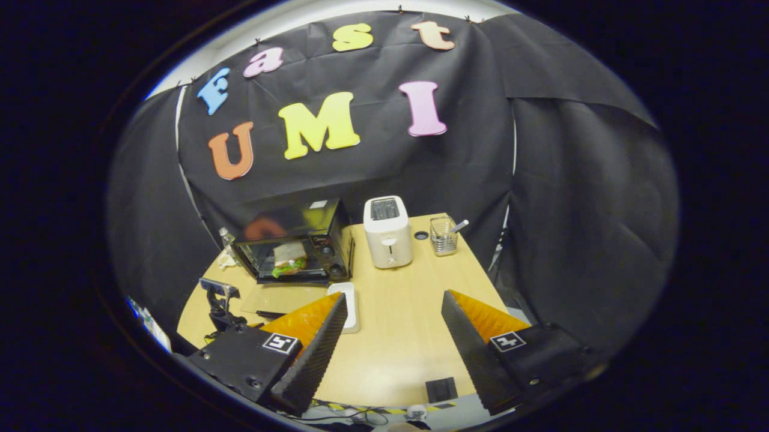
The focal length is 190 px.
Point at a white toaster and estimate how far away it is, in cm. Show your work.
Location: (386, 216)
Endpoints: (366, 235), (409, 228)
Span in the image = sqrt((409 - 366)^2 + (235 - 228)^2) = 44 px
Real span ≈ 12.4 cm
Depth = focal length * real span / span in the image = 190 * 12.4 / 44 = 53.5 cm
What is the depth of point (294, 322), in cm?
9.0
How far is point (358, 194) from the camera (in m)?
0.886
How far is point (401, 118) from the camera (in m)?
0.727
